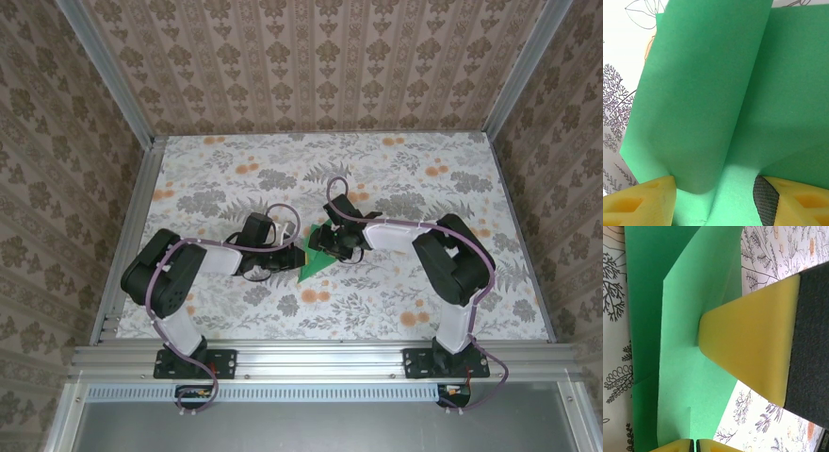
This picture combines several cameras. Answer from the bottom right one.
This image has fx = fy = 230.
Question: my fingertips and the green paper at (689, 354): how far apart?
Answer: about 1.6 inches

